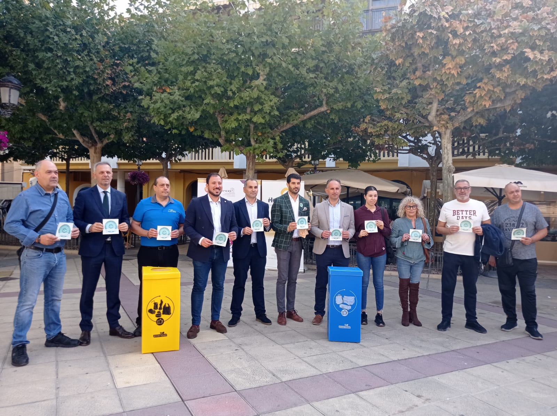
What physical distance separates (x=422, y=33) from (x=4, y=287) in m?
10.1

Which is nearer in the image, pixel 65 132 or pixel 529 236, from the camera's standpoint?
pixel 529 236

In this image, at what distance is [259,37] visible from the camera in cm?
984

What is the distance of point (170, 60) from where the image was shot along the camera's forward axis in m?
10.8

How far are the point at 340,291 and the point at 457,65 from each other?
22.0 feet

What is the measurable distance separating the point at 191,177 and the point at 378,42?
16093 millimetres

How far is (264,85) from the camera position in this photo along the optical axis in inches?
396

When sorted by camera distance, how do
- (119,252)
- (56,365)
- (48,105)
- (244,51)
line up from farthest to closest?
(48,105)
(244,51)
(119,252)
(56,365)

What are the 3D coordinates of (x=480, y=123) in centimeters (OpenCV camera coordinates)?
(516, -215, 1072)

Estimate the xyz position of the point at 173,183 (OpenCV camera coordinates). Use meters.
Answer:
(-6.12, -1.44, 24.59)

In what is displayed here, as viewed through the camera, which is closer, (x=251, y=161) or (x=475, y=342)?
(x=475, y=342)

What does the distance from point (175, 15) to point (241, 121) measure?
14.7 feet

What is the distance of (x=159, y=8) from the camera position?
13086mm

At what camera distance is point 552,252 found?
13.4 meters

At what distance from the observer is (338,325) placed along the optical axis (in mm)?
5055

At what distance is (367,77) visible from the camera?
434 inches

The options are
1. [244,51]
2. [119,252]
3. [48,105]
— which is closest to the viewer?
[119,252]

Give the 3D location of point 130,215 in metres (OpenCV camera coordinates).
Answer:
(-10.21, 0.54, 29.02)

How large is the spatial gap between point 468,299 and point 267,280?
178 inches

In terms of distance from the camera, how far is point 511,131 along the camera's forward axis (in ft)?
45.4

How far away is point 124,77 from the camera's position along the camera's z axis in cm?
1228

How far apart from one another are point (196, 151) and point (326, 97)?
22.1 ft
